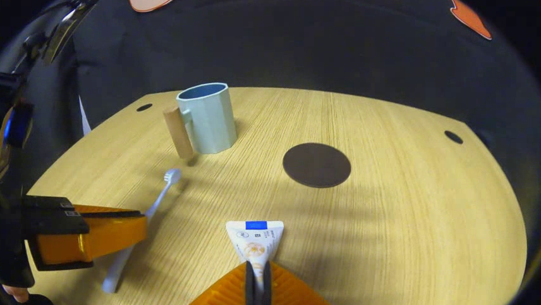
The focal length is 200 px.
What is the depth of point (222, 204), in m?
0.208
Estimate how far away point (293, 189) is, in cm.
21.4
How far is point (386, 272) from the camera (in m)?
0.129
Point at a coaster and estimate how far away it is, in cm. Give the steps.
Pixel: (316, 164)
Endpoints: (282, 161), (351, 169)
Span in the image = sqrt((351 - 282)**2 + (169 - 161)**2) = 69 px
Real span ~ 8.7 cm
Distance = focal length * real span / span in the image = 200 * 8.7 / 69 = 25.2 cm
